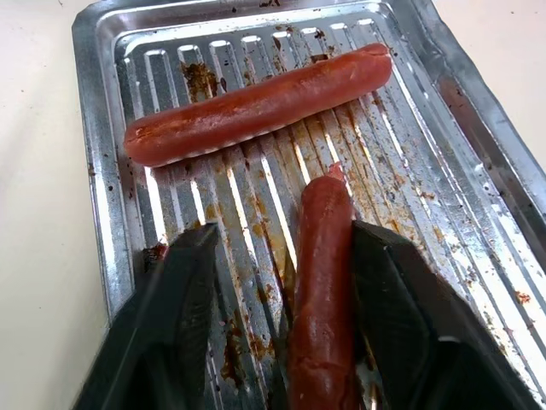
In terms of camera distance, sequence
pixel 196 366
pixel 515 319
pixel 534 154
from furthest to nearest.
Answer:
pixel 534 154, pixel 515 319, pixel 196 366

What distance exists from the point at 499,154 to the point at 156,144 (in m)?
0.120

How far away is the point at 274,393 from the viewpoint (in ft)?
0.300

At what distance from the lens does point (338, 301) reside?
8.8 cm

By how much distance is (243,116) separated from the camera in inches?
4.37

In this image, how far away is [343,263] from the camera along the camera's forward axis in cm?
9.6

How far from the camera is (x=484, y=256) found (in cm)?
10.9

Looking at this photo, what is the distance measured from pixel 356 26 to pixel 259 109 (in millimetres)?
69

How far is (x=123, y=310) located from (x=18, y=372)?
5.2 cm

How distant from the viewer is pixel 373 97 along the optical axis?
0.131 m

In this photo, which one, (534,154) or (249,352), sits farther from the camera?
(534,154)

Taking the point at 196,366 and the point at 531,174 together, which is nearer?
the point at 196,366

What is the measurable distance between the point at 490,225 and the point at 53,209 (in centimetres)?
14.6

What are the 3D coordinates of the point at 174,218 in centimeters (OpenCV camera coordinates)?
(-3.0, 0.4, 10.9)

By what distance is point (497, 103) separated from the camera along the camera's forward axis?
0.418 ft

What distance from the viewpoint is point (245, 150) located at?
0.389 feet

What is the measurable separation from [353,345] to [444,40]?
127 millimetres

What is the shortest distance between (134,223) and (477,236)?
112 mm

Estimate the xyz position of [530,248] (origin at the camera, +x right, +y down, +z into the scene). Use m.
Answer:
(0.087, 0.014, 0.110)

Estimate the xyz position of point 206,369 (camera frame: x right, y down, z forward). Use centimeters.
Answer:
(-1.7, 4.5, 9.2)

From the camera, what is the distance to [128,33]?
0.129 m

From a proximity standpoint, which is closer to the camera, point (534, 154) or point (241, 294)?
point (241, 294)

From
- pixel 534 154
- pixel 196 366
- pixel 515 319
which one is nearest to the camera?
pixel 196 366
